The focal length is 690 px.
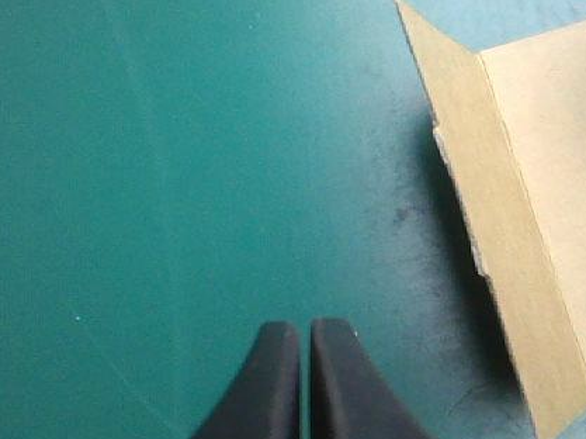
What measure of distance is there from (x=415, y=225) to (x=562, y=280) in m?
0.07

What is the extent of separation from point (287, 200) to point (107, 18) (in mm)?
149

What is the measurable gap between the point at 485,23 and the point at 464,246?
0.12 metres

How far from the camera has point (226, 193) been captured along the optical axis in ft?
1.17

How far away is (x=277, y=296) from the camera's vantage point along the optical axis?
1.122ft

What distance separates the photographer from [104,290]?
0.36 metres

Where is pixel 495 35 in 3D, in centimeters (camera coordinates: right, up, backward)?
(10.3, 9.3, -34.9)

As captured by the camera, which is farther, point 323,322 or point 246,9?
point 246,9

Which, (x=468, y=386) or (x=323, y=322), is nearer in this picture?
(x=323, y=322)

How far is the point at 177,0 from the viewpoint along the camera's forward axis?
0.38 meters

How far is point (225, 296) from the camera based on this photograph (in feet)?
1.14

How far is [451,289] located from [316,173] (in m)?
0.09

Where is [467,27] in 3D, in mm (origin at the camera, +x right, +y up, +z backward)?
(89, 98, -353)

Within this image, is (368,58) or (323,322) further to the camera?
(368,58)

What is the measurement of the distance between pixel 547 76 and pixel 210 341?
207 millimetres

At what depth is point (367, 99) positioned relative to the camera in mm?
354

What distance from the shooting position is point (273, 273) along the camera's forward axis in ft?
1.13

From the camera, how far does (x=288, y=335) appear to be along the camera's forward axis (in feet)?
0.36

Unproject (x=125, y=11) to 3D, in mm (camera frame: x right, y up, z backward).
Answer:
(-94, 116, -386)

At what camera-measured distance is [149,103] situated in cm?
37.3
